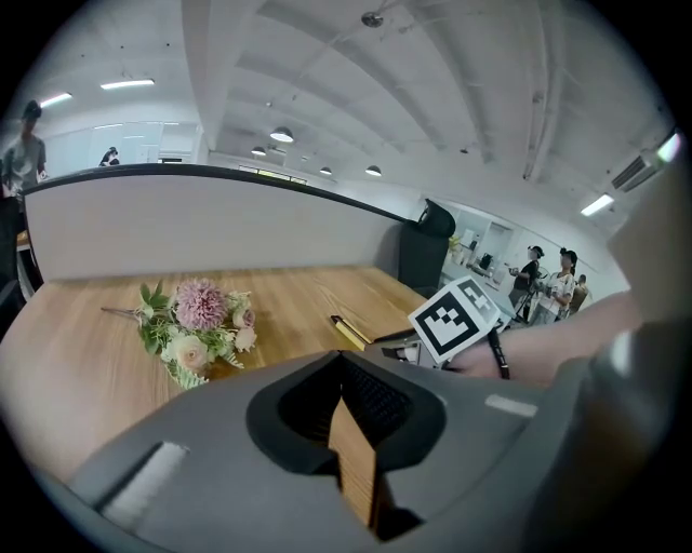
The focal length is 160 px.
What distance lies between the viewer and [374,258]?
0.810m

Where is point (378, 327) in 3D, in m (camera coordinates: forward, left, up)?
(0.370, -0.086, -0.129)

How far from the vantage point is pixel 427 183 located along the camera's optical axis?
4594 mm

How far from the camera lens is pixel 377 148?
5.084m

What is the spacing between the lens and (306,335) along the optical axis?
0.978 feet

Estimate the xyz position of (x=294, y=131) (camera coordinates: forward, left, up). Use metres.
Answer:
(4.564, 1.703, 5.060)

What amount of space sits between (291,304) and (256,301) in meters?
0.079

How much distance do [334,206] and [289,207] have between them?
0.538 feet

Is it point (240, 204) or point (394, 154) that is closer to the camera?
point (240, 204)

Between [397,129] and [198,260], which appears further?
[397,129]

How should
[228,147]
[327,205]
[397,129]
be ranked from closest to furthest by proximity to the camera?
[327,205], [397,129], [228,147]

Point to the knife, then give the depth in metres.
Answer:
(349, 333), 0.309 metres

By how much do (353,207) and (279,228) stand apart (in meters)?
0.287

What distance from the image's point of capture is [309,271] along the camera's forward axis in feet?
1.795

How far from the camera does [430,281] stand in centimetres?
94.8

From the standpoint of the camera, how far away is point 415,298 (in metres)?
0.574

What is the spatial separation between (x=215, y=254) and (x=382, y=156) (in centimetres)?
681.2

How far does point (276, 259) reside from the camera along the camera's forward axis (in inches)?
19.58
